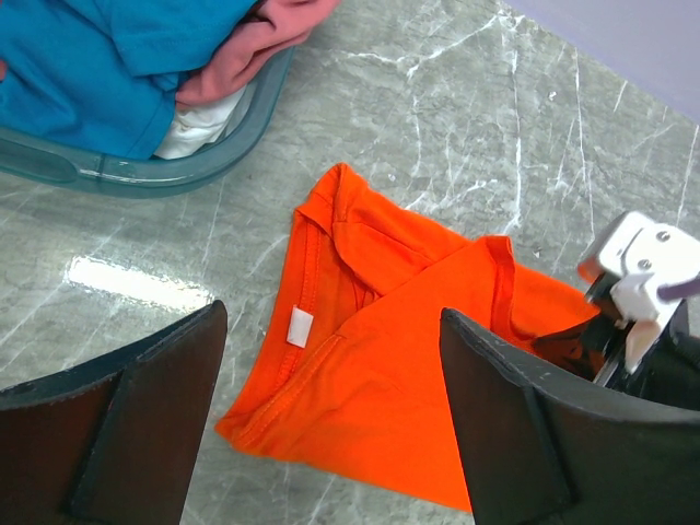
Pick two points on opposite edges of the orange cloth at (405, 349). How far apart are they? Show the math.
Physical span ≈ 22.3 cm
Opposite edges: (348, 476), (457, 235)
Span in the image = √((457 - 348)² + (476 - 235)²) = 265 px
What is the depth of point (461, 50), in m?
0.45
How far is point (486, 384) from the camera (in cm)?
10.0
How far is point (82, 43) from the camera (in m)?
0.24
